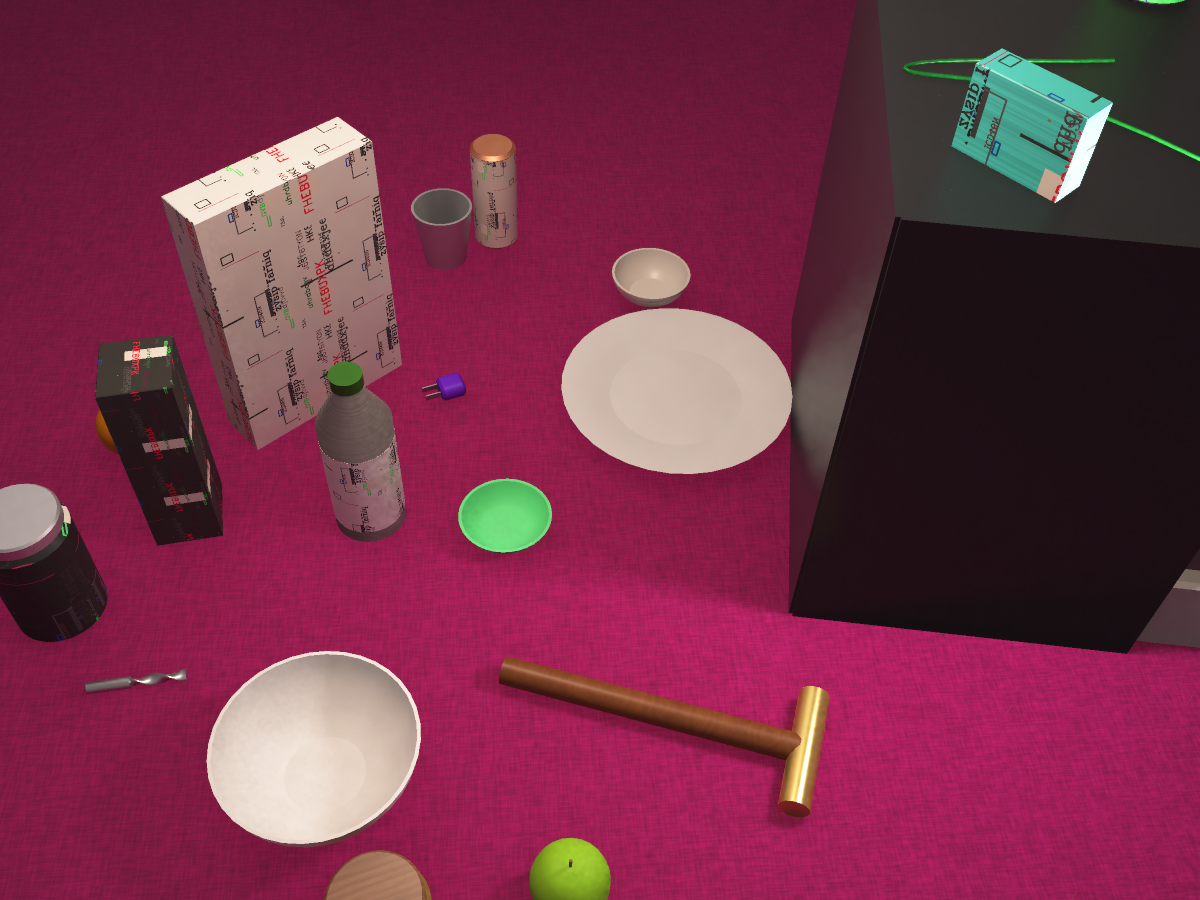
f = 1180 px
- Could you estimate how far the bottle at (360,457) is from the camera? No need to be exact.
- 42 in.
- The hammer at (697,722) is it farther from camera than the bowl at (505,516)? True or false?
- False.
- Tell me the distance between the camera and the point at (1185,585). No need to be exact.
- 40 in.
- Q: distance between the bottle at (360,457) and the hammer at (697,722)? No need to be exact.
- 15 in.
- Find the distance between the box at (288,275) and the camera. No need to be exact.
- 44 in.
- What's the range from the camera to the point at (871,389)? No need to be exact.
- 34 in.
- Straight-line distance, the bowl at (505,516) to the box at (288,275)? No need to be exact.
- 12 in.
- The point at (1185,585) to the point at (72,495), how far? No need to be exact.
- 41 in.
